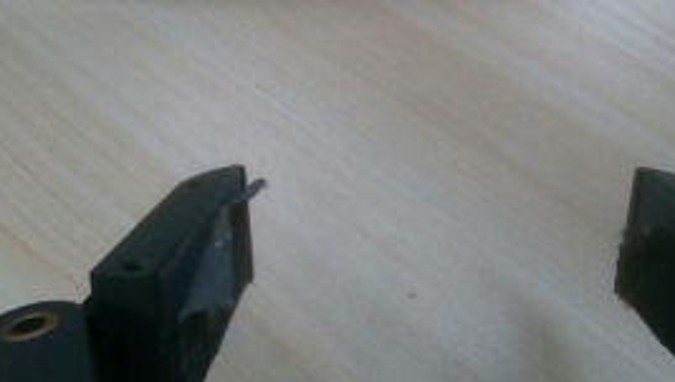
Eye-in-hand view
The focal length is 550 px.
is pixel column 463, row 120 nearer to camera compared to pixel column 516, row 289 no
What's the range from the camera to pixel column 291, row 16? Approximately 6.8 inches.
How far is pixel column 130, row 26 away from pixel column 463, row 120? Straight line: 4.2 inches.
